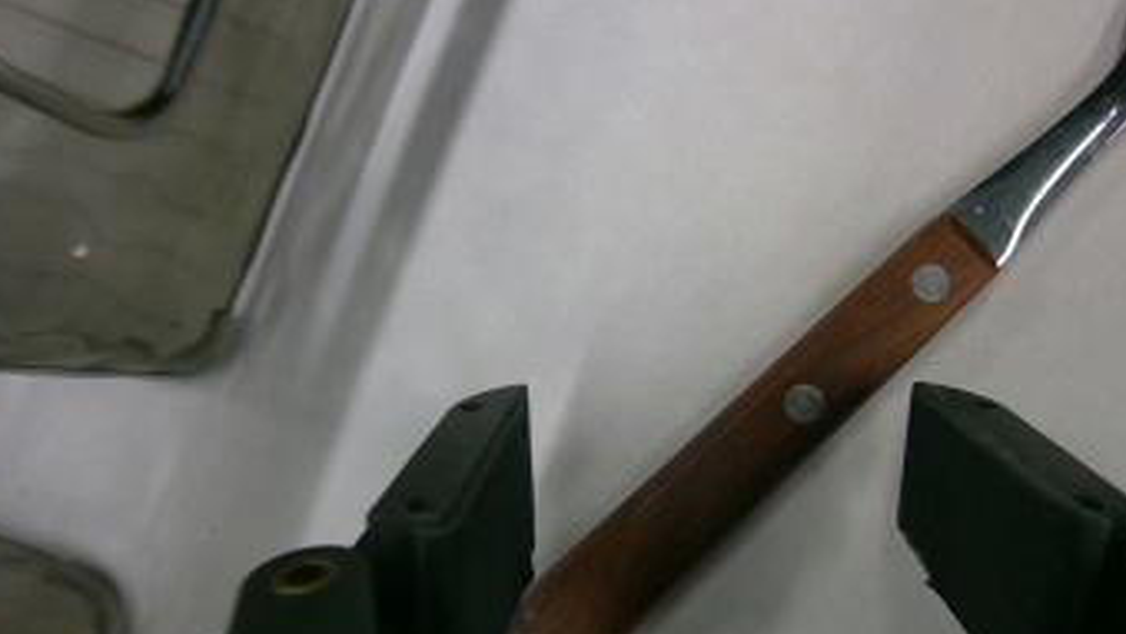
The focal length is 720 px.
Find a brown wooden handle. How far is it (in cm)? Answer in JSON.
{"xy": [589, 599], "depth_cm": 11.3}
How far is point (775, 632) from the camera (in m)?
0.120
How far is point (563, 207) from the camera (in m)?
0.123
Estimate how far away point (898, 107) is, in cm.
12.2
